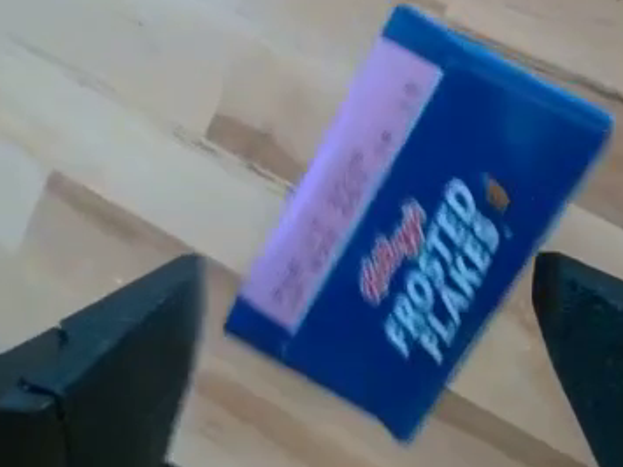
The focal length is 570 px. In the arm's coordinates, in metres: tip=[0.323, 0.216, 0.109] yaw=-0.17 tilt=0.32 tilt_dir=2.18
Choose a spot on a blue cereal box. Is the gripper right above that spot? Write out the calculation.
Blue cereal box: at (460, 150)
Spot straight below the gripper: (413, 187)
Offset right in the picture ≈ 0.015 m
Offset up in the picture ≈ 0.024 m
Picture right, in the arm's axes = (cos(yaw), sin(yaw)) = (cos(-0.17), sin(-0.17)) = (0.986, -0.169)
Picture up, in the arm's axes = (-sin(yaw), cos(yaw)) = (0.169, 0.986)
Move = offset right × picture right + offset up × picture up = 0.015 × (0.986, -0.169) + 0.024 × (0.169, 0.986) = (0.019, 0.021) m
Goal = tip + move = (0.323, 0.216) + (0.019, 0.021) = (0.342, 0.237) m
Distance to move = √(0.019² + 0.021²) = 0.028 m
Lined up (within 0.02 m)? 0.028 ≥ 0.02, so no
